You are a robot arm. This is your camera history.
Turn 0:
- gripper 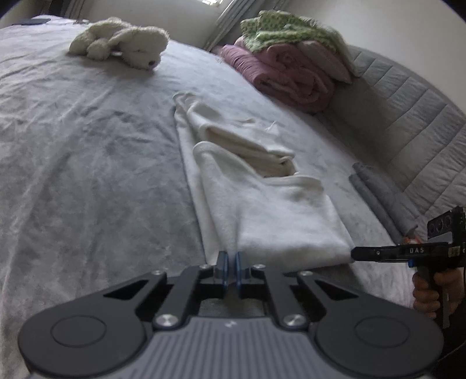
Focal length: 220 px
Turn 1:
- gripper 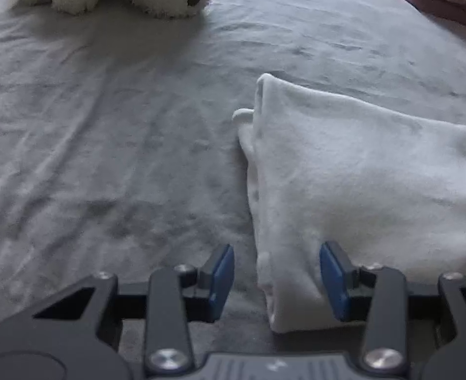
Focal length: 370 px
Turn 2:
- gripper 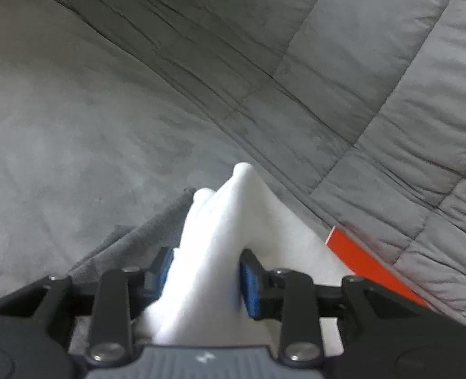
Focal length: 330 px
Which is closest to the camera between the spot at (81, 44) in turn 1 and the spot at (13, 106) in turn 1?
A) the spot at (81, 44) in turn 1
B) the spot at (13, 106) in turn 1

B

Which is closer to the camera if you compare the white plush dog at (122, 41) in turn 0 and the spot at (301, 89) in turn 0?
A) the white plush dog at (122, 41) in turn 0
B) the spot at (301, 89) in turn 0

A

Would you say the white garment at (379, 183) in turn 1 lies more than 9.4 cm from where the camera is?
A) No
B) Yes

B

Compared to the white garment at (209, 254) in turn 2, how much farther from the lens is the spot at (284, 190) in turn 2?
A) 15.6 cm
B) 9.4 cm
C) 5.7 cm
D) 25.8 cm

D

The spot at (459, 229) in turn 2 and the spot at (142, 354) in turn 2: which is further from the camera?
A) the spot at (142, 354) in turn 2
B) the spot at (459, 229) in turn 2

B

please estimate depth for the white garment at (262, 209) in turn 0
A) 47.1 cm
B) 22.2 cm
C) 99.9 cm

B

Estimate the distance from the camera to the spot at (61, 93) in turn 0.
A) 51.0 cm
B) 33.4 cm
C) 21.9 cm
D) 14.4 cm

C

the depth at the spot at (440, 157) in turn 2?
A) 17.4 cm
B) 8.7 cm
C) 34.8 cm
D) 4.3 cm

C

